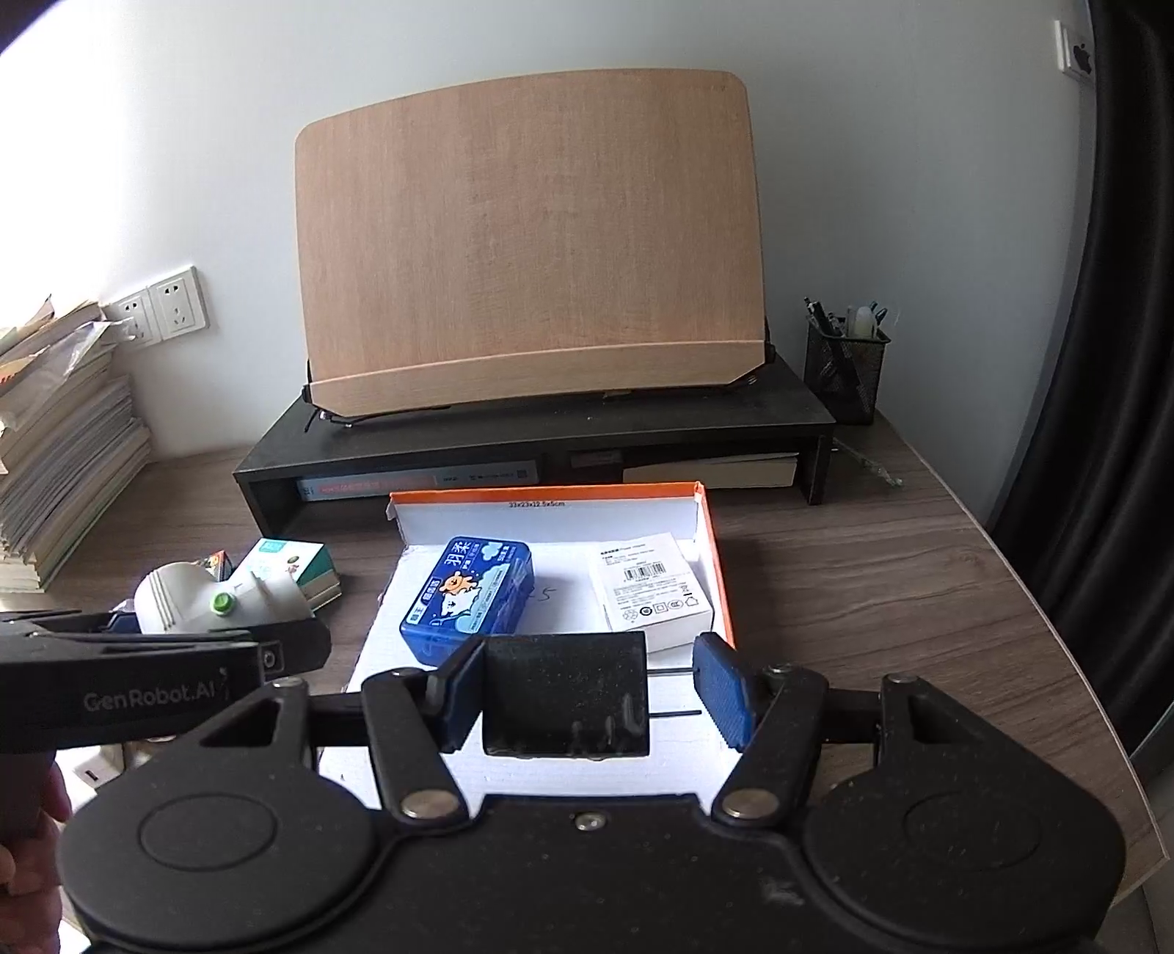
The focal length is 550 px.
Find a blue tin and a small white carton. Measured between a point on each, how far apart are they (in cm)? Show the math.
Blue tin: pixel (470, 595), depth: about 31.8 cm
Small white carton: pixel (654, 588), depth: about 32.2 cm
Difference in the image plane: about 10.9 cm
Depth difference = 32.2 - 31.8 = 0.4 cm
Straight-line distance = sqrt(difference in the image plane^2 + depth difference^2) = sqrt(10.9^2 + 0.4^2) = 10.9 cm
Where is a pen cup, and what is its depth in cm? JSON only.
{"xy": [844, 367], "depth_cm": 49.0}
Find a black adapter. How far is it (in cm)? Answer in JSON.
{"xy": [566, 694], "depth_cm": 12.4}
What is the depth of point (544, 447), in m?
0.38
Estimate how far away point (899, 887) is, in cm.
3.8
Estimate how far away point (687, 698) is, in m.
0.29
